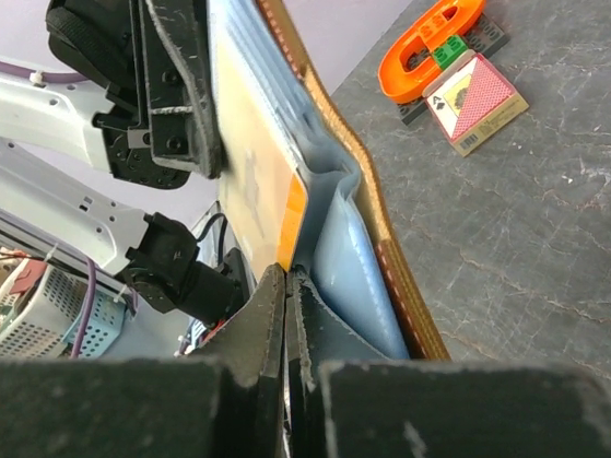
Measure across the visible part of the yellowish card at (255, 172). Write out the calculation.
Actual size: about 6.8 cm
Opposite edges: (213, 45), (287, 269)
Size in the image = sqrt((287 - 213)^2 + (269 - 45)^2) = 236 px
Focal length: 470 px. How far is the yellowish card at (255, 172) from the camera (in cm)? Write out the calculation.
Depth = focal length * actual size / size in the image = 470 * 6.8 / 236 = 13.5 cm
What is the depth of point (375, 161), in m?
0.521
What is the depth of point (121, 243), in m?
0.480
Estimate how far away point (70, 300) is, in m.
0.836
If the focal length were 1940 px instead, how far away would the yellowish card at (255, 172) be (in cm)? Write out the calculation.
Depth = focal length * actual size / size in the image = 1940 * 6.8 / 236 = 55.9 cm
